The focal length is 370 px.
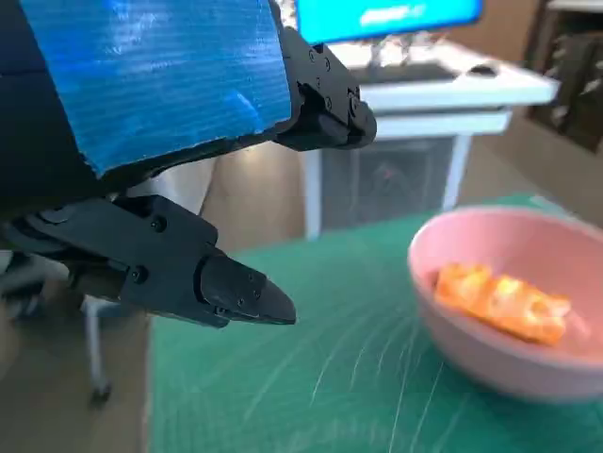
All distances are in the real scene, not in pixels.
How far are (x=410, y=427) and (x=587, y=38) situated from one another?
3.09 m

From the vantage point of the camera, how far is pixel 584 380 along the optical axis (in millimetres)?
236

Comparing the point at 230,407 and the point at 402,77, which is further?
the point at 402,77

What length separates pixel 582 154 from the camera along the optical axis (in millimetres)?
2456

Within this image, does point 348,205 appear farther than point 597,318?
Yes

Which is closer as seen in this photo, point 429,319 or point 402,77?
point 429,319

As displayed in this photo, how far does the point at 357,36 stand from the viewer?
32.65 inches

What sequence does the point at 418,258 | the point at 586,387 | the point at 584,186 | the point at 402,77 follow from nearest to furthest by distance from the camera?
the point at 586,387 → the point at 418,258 → the point at 402,77 → the point at 584,186

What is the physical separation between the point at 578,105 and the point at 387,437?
306.0 cm

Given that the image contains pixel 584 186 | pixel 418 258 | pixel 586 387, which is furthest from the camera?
pixel 584 186

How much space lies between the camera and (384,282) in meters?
0.43

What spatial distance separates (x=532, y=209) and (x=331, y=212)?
0.85 metres

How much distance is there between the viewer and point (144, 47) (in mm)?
53

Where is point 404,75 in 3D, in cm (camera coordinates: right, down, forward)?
(27.9, -41.1, 98.4)

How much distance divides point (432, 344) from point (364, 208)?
96.5 centimetres

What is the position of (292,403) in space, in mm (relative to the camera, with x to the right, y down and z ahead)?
(-6, 145, 306)

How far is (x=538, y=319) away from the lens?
28.2 centimetres

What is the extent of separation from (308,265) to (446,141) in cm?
75.5

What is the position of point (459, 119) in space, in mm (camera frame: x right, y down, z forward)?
(412, -283, 951)

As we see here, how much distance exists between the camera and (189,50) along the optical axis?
57mm

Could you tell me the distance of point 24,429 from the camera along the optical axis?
1.10 meters

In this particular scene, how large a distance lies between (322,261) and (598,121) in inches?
109.24

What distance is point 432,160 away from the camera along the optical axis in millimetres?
1093
